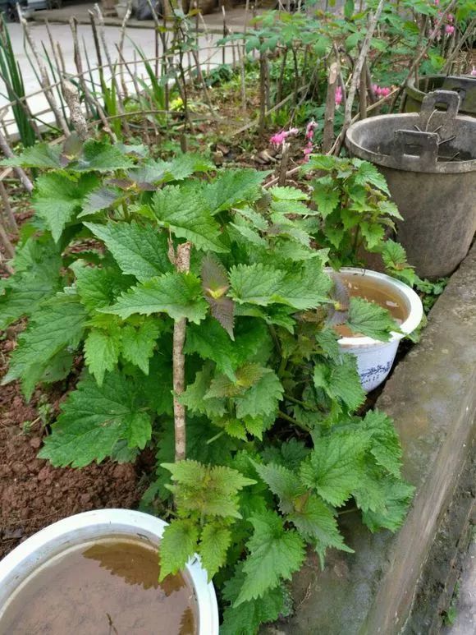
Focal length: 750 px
Seen from the camera, the white plastic bucket at pixel (372, 347) lies at a depth of 1.74m.
Taking its longest dimension, the serrated green leaf at pixel (92, 421) measures about 0.22m.
Relative to the camera, the serrated green leaf at pixel (92, 421) sits at a depth of 1.43m.
